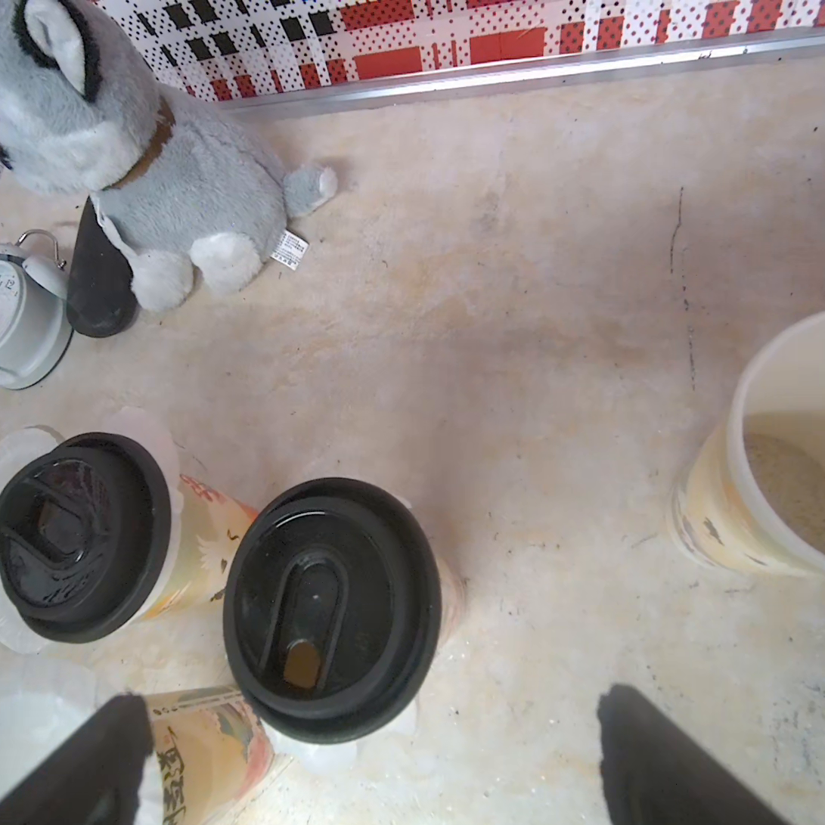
Must the gripper travel right to line up horizontally with the lidded cup, which stays where it is?
[A] No
[B] Yes
[A]
From what you can see on screen, is the lidded cup up or down from the plush dog?
[A] up
[B] down
[B]
Going by the image alone, is the lidded cup on the right or the left of the plush dog?
[A] left
[B] right
[B]
Taking the lidded cup as the reference, is the plush dog closer or farther from the camera's point of view?
[A] closer
[B] farther
[B]
